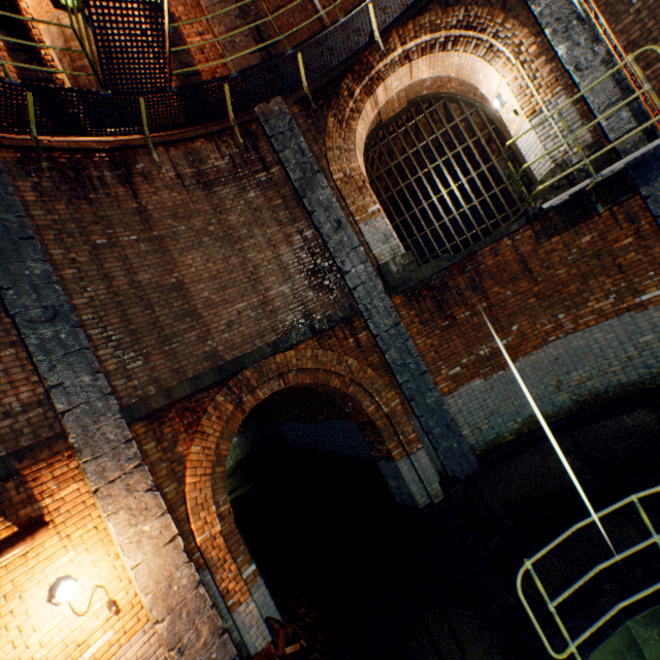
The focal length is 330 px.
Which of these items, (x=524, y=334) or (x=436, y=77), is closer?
(x=524, y=334)

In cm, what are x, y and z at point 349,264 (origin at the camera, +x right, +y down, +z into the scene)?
(42, -143, 721)

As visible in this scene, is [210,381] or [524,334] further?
[524,334]

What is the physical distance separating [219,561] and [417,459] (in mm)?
4105

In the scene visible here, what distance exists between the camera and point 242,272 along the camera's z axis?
22.6 ft

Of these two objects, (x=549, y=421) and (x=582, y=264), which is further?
(x=549, y=421)

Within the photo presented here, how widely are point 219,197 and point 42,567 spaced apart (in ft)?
21.6

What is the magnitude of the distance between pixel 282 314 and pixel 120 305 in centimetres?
290

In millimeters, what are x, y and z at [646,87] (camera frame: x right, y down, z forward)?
(4602, -3536, 4805)

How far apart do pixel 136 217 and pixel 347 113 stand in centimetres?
506

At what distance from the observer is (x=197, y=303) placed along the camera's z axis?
6.38 meters

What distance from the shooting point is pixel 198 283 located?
256 inches

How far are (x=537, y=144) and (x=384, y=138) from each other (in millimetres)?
5676

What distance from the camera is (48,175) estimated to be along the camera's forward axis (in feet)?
18.8

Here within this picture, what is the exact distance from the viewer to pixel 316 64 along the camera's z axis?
7.13 m

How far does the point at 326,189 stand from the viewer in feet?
24.1

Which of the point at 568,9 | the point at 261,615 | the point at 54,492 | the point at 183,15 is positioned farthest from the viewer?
the point at 183,15

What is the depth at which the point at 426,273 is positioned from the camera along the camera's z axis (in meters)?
7.27

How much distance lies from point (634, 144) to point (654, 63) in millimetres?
1230

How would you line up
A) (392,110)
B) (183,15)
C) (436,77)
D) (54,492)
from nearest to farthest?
(54,492) < (183,15) < (436,77) < (392,110)

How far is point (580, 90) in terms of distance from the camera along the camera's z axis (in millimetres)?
5988

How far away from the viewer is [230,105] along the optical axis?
6953 millimetres

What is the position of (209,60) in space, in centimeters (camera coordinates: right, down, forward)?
(-271, -609, 745)
